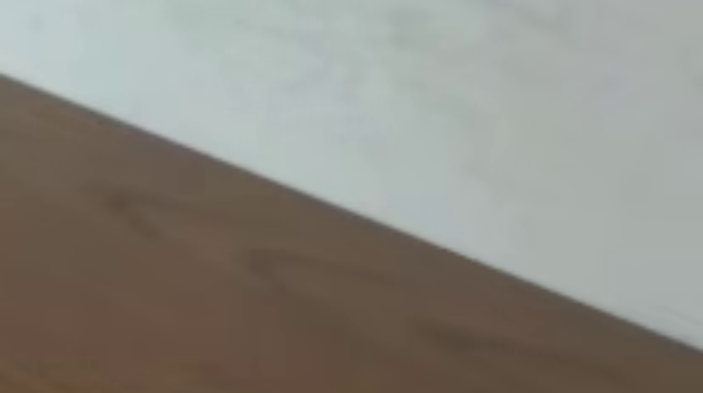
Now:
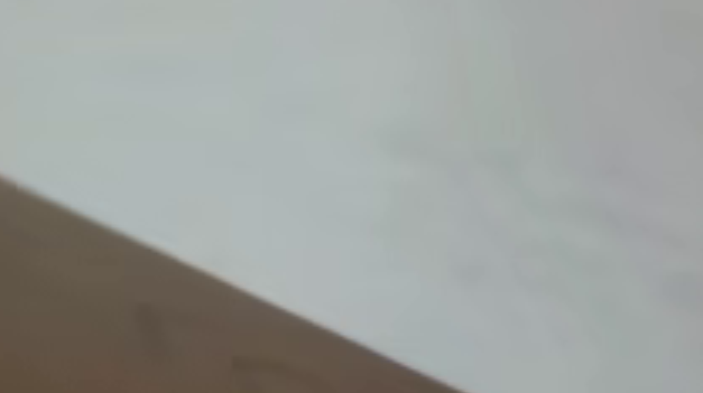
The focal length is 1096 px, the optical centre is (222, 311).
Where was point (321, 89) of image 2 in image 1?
out of view
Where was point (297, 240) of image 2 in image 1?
out of view
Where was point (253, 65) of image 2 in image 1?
out of view
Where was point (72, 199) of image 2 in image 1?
out of view
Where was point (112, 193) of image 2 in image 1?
out of view
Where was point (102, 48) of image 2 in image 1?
out of view
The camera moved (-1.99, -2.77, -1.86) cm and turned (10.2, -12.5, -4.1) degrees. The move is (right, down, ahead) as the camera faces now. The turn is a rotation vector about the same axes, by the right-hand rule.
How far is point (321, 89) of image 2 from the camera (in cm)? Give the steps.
Same point in image 1: out of view, so can't triangulate
Depth by eye ≈ 72.7 cm
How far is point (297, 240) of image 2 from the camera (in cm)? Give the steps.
Same point in image 1: out of view, so can't triangulate
Depth by eye ≈ 75.7 cm
